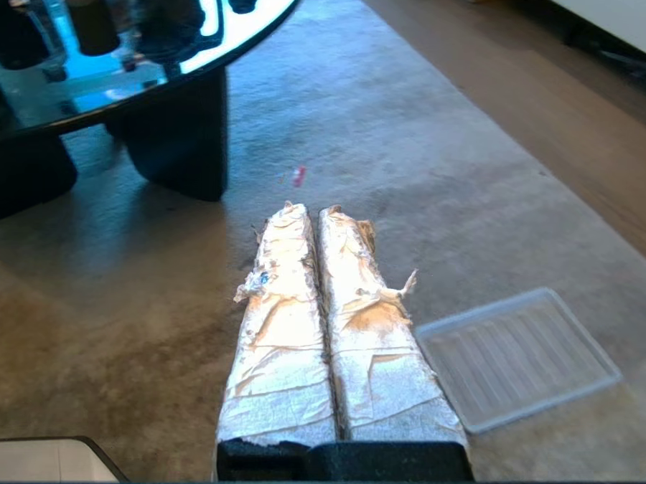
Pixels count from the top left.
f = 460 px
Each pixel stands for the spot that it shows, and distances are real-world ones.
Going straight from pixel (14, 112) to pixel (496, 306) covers 81 cm.
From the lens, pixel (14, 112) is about 51 cm away.
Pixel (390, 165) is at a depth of 111 cm.
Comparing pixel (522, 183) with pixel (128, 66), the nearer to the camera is pixel (128, 66).
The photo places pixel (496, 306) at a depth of 87 cm.
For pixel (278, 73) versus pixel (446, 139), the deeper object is pixel (278, 73).
